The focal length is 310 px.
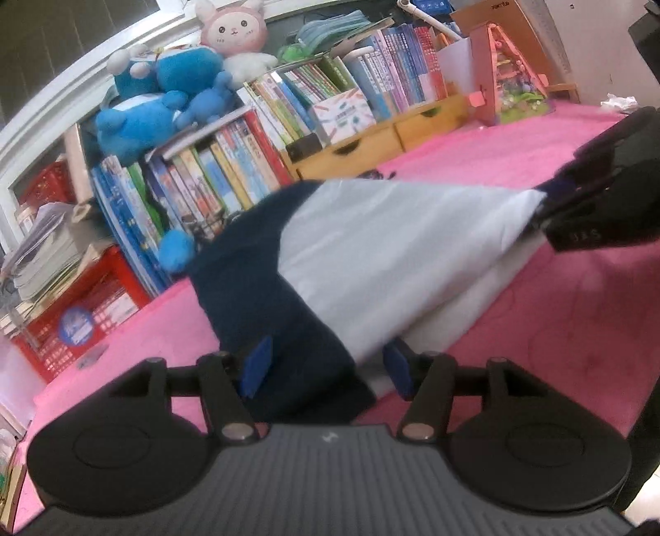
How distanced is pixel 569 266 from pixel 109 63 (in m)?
0.734

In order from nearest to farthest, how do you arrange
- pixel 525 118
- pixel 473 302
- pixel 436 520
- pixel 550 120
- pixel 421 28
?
1. pixel 436 520
2. pixel 473 302
3. pixel 550 120
4. pixel 525 118
5. pixel 421 28

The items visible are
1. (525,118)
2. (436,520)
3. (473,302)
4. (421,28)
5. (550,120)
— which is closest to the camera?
(436,520)

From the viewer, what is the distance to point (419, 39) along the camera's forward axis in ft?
1.953

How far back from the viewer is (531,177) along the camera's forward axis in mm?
268

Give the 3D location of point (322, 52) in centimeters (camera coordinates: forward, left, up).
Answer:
(59.7, 1.6, 50.6)

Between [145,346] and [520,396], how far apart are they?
42.5 cm

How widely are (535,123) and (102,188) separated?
0.824 meters

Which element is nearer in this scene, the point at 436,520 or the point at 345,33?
the point at 436,520

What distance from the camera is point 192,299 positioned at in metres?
0.430

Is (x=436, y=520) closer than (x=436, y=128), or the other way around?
(x=436, y=520)

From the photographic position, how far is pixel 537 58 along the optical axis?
0.435 meters

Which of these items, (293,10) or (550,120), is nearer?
(550,120)

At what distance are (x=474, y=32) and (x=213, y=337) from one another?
76.2 cm

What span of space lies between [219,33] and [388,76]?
0.406m

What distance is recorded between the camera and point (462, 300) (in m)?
0.160

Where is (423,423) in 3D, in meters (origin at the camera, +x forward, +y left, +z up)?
(0.061, -0.021, -0.035)

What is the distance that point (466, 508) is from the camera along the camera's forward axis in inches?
1.45

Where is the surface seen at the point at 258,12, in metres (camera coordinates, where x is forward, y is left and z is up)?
(0.554, 0.174, 0.636)

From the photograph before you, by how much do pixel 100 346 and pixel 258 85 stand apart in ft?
2.018

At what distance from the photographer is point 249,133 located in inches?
21.82

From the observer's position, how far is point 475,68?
53.6 cm

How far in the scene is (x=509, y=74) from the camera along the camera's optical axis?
1.543 feet
